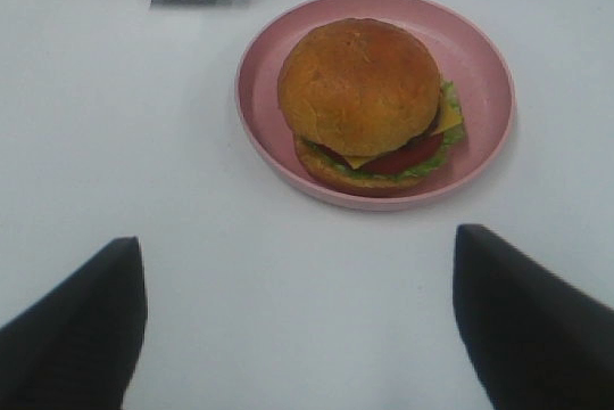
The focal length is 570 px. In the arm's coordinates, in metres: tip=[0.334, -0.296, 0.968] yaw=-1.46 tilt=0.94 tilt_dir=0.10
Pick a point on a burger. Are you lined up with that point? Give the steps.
Burger: at (364, 103)
Where the gripper would land if it went straight down: (268, 409)
Error right in the picture: about 0.052 m
Error up in the picture: about 0.153 m
Picture right, in the arm's axes = (cos(yaw), sin(yaw)) = (cos(-1.46), sin(-1.46)) = (0.111, -0.994)
Picture up, in the arm's axes = (-sin(yaw), cos(yaw)) = (0.994, 0.111)
Move = error right * picture right + error up * picture up = 0.052 * (0.111, -0.994) + 0.153 * (0.994, 0.111) = (0.158, -0.035) m
New position = tip + move = (0.334, -0.296) + (0.158, -0.035) = (0.492, -0.331) m
Length of the move = sqrt(0.158^2 + (-0.035)^2) = 0.162 m
Lined up (within 0.02 m)? 0.162 >= 0.02, so no
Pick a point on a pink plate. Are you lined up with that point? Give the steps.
Pink plate: at (482, 52)
Where the gripper would land if it went straight down: (268, 409)
Error right in the picture: about 0.165 m
Error up in the picture: about 0.250 m
Picture right, in the arm's axes = (cos(yaw), sin(yaw)) = (cos(-1.46), sin(-1.46)) = (0.111, -0.994)
Picture up, in the arm's axes = (-sin(yaw), cos(yaw)) = (0.994, 0.111)
Move = error right * picture right + error up * picture up = 0.165 * (0.111, -0.994) + 0.250 * (0.994, 0.111) = (0.267, -0.136) m
New position = tip + move = (0.334, -0.296) + (0.267, -0.136) = (0.601, -0.432) m
Length of the move = sqrt(0.267^2 + (-0.136)^2) = 0.300 m
Lined up (within 0.02 m)? 0.300 >= 0.02, so no
